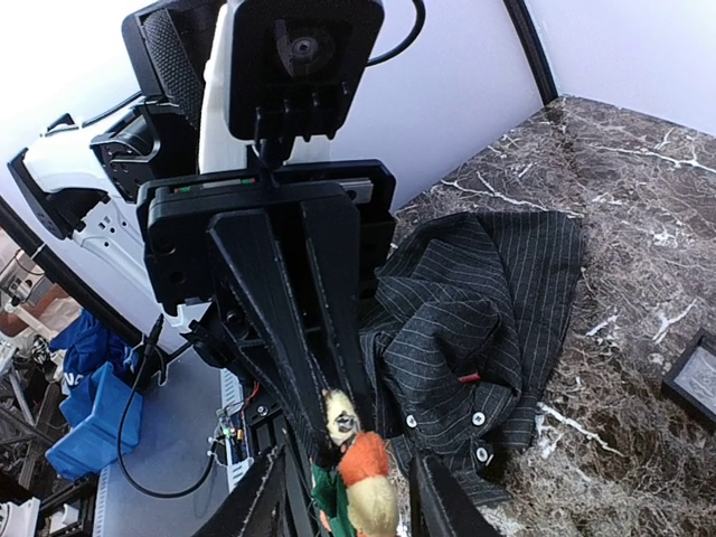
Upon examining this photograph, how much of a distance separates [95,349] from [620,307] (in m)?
0.890

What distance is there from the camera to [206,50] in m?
0.147

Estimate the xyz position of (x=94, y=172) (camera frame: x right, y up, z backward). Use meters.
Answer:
(-0.212, 0.081, -0.266)

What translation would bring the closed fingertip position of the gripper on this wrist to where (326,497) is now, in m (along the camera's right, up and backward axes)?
(-0.007, -0.013, -0.003)

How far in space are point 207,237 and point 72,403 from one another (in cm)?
81.5

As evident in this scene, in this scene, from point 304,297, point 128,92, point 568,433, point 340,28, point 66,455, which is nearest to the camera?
point 340,28

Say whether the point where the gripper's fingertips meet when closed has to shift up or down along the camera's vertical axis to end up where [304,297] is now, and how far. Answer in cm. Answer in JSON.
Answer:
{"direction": "up", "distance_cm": 4.3}

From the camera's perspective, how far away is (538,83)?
682mm

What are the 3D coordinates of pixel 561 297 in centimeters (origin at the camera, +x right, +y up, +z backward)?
(23.3, -3.0, -37.4)

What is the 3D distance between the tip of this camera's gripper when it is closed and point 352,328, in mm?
39

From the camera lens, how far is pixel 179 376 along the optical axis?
27.05 inches

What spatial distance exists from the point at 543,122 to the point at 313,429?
0.732 metres

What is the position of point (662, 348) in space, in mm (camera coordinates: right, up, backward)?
(300, -75, -274)

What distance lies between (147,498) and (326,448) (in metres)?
0.604

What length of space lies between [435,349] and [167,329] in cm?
62.5

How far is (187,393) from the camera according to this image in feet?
2.084

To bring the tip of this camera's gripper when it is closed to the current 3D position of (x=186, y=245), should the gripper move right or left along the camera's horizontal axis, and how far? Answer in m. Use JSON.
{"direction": "left", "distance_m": 0.056}

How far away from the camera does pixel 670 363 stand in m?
0.261

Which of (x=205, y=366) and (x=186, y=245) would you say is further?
(x=205, y=366)

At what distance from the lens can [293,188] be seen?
0.132 m

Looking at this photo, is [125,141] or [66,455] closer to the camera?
[125,141]

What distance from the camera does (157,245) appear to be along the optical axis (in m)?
0.119

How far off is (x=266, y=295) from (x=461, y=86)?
2.250 feet

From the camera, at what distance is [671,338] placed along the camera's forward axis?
10.75 inches

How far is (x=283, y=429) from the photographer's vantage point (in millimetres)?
465

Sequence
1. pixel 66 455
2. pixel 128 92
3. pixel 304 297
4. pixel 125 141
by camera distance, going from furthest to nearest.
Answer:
pixel 66 455 > pixel 128 92 > pixel 125 141 > pixel 304 297

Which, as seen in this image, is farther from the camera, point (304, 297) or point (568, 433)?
point (568, 433)
